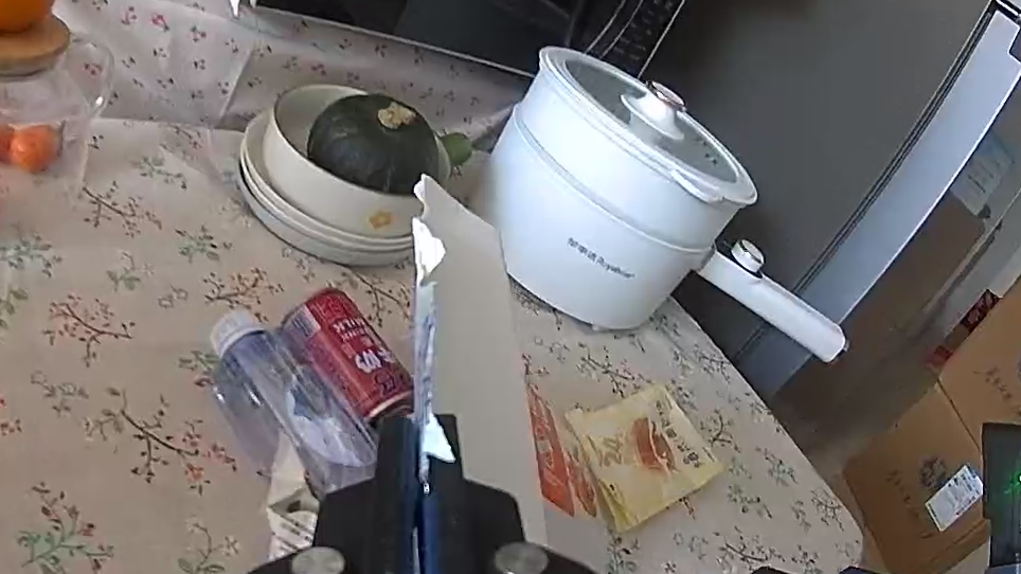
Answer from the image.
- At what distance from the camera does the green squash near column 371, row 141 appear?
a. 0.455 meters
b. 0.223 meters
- a
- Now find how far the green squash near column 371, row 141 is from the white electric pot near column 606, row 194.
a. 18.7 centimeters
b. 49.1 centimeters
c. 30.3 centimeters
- a
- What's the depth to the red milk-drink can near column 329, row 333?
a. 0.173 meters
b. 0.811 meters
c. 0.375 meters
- c
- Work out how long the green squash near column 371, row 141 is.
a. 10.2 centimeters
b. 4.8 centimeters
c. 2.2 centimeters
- a
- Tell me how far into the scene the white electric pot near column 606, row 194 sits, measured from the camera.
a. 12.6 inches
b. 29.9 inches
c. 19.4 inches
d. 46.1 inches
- c
